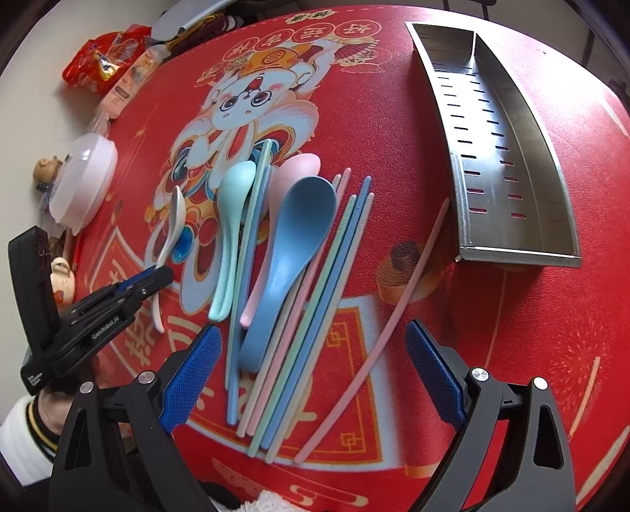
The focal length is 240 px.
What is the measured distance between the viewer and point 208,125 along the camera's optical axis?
259 mm

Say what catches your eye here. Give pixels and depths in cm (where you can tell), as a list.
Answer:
- white lidded container [85, 181]
- slotted steel tray [512, 149]
- lone pink chopstick [399, 309]: 14.7 cm
- pink spoon [295, 169]: 17.8 cm
- blue spoon [292, 236]: 16.2 cm
- green spoon [232, 212]: 19.2 cm

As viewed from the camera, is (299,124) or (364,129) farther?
(299,124)

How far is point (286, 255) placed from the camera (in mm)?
162

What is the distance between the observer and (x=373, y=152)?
7.04 inches

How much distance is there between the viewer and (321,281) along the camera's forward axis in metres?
0.166

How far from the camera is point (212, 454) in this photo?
0.164 m

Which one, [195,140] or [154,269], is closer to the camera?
[154,269]

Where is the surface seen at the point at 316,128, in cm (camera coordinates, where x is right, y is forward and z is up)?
(0.6, 20.2, 12.4)

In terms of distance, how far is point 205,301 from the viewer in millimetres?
198

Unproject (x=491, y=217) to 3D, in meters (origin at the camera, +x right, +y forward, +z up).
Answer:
(0.130, 0.138, 0.032)

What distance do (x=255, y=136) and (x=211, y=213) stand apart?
91 millimetres

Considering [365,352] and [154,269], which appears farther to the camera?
[154,269]

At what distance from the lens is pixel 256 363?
0.158 m

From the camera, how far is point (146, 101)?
39.1cm

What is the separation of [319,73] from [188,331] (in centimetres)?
31.0

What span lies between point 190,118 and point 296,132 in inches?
7.84

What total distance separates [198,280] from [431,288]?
19.2cm
